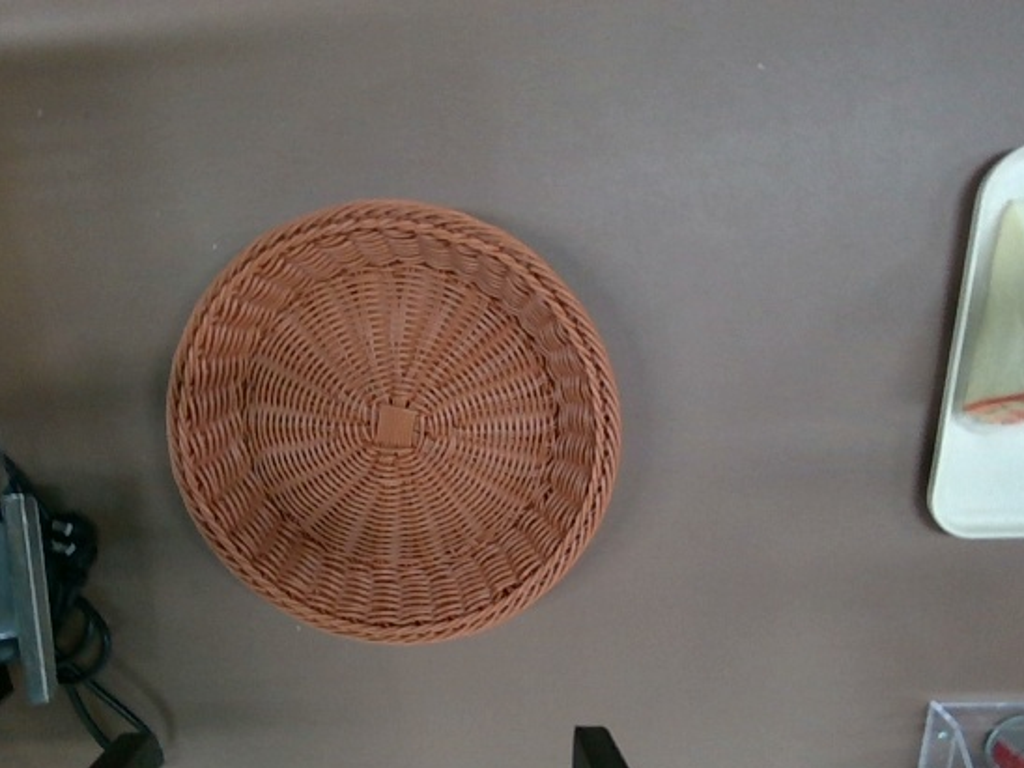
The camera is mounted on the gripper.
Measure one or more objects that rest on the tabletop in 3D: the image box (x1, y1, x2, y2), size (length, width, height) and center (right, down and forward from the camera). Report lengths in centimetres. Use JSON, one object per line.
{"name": "brown wicker basket", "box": [168, 202, 620, 643], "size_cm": [28.5, 28.4, 5.9], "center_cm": [-7.8, 3.2, 49.0]}

